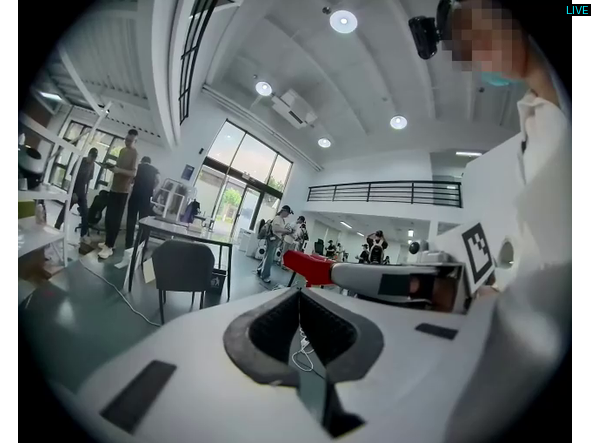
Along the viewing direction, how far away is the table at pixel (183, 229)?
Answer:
1.33 metres
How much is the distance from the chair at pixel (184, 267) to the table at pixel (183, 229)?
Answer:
0.88 metres
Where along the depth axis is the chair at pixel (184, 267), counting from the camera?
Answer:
0.72 metres
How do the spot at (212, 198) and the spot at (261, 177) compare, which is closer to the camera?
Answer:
The spot at (212, 198)
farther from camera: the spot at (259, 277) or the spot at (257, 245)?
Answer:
The spot at (257, 245)
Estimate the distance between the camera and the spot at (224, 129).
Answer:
4.21 metres
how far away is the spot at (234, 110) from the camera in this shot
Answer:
3.87 metres
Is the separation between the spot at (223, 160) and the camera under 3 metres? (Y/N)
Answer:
N
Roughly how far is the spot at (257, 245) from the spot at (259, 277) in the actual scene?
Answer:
1.76 metres
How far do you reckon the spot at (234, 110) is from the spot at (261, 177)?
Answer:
2.94 metres
